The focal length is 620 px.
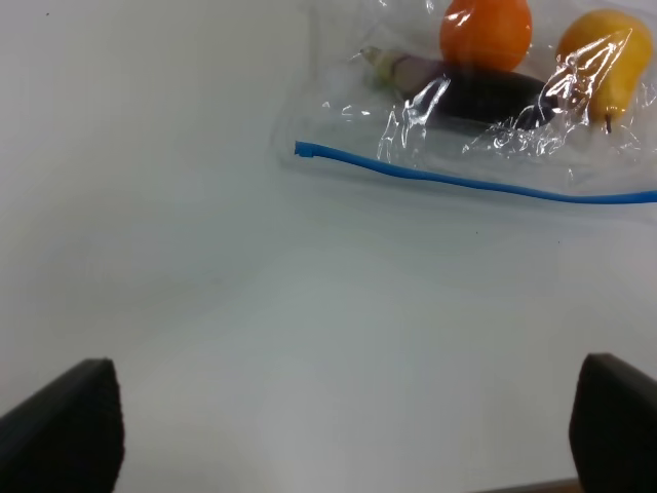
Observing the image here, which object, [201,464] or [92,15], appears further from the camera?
[92,15]

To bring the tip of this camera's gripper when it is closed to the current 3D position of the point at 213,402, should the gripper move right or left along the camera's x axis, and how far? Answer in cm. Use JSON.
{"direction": "left", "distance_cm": 6.1}

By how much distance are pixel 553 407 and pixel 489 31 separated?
217 millimetres

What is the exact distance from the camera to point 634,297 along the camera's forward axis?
1.175 ft

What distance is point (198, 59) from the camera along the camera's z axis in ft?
1.275

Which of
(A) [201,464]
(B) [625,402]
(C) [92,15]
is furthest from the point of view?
(C) [92,15]

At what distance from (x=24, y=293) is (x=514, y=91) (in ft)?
0.978

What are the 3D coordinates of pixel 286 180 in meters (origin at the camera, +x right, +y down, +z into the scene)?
(-0.028, -0.041, 0.361)

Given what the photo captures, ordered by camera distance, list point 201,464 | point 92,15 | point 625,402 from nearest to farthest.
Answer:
point 625,402
point 201,464
point 92,15

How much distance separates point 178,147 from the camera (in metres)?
0.359

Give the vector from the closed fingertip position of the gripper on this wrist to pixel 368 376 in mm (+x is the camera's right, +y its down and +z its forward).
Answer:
(14, 33, 190)

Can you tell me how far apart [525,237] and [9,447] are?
0.324m

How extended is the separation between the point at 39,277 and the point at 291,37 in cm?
21.4

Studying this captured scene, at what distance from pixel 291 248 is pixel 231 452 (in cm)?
11.1

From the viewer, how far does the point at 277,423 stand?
0.298 metres

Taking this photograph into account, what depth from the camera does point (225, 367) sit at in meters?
0.307

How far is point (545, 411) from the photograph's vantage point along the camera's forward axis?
319 millimetres

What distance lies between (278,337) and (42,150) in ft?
0.550

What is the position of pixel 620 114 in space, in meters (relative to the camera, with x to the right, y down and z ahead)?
(0.190, -0.090, 0.418)

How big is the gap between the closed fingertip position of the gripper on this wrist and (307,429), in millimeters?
183

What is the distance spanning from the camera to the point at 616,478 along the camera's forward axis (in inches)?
4.34

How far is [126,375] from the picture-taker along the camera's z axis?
300 millimetres

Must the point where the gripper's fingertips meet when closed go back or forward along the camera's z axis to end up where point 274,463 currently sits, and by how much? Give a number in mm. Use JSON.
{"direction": "forward", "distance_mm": 165}

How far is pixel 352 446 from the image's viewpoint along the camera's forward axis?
29.6 cm

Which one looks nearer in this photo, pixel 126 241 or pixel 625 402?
pixel 625 402

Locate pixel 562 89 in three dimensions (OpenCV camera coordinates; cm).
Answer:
(14.5, -10.2, 40.2)

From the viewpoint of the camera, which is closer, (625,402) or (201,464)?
(625,402)
